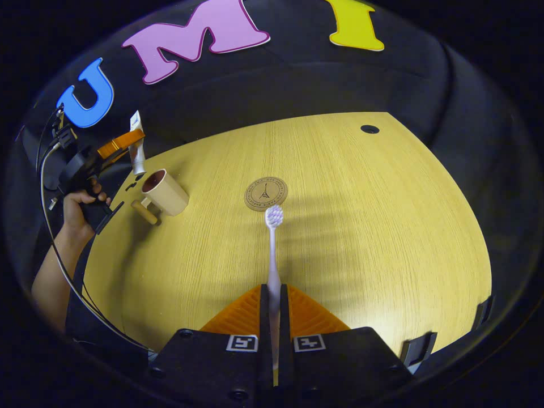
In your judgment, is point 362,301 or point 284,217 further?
point 284,217

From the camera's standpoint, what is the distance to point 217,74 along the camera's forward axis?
35.7cm

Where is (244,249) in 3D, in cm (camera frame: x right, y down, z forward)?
(-4.6, 8.8, 29.7)

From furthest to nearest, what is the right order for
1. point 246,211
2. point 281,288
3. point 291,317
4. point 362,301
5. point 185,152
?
point 185,152
point 246,211
point 362,301
point 281,288
point 291,317

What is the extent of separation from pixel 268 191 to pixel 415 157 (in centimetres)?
37.7

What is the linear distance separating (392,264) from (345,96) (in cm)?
52.9

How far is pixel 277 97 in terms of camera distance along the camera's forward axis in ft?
1.484

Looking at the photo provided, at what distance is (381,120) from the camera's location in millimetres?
456

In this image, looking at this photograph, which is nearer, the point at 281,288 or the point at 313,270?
the point at 281,288

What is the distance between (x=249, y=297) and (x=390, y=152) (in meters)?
0.451

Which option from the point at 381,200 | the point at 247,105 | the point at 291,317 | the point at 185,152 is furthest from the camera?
the point at 185,152

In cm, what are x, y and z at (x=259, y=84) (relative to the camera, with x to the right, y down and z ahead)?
(-3.2, -38.1, 40.8)

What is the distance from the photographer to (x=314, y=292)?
8.94 inches

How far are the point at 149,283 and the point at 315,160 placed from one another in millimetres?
484

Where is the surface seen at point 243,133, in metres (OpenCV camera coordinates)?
(-0.091, -0.260, 0.544)

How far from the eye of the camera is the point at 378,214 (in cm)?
27.7

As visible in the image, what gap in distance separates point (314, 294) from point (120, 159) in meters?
0.917

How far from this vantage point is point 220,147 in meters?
0.518

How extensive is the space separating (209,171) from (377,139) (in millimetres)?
462

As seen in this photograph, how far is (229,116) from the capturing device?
1.687ft

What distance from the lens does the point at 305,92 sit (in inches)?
17.04

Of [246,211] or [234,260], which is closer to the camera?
[234,260]

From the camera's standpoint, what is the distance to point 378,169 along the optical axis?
1.105 feet
